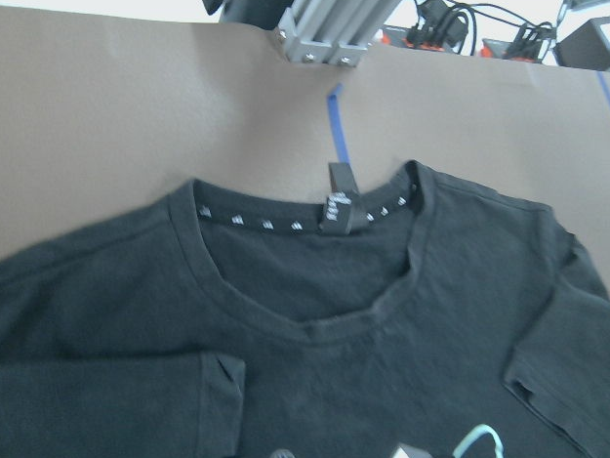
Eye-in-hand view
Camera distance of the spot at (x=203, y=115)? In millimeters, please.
around 312 mm

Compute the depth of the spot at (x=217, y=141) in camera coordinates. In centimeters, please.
around 31.0 cm

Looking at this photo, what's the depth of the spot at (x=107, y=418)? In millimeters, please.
around 218 mm

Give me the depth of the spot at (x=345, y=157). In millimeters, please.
around 351 mm

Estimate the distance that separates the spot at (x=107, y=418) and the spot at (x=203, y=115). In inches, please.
around 7.7 in

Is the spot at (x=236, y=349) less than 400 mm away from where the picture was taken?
yes

